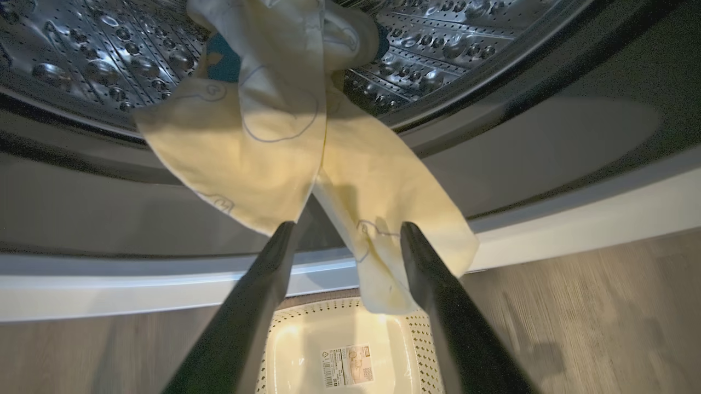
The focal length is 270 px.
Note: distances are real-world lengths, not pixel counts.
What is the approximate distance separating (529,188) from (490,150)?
1.24 inches

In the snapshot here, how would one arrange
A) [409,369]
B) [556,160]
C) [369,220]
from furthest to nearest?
1. [409,369]
2. [369,220]
3. [556,160]

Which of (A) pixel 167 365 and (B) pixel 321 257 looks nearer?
(B) pixel 321 257

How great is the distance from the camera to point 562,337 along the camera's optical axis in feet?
1.535

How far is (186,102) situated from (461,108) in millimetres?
192

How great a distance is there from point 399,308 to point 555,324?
1.635 feet

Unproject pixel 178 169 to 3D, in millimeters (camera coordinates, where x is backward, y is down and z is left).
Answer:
(-166, -14, 107)

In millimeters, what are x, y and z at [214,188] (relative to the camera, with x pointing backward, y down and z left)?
(-166, -2, 83)

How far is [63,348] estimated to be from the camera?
45.8cm

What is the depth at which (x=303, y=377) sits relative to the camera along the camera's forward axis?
1.416ft

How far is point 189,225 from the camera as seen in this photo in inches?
6.39

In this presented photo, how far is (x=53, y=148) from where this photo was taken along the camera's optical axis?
12.9cm

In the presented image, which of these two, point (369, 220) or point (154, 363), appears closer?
point (369, 220)

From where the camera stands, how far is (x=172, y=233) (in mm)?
155

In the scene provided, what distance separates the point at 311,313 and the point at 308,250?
1.054 feet

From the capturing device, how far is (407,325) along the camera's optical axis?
0.450 meters

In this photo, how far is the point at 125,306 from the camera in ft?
0.655
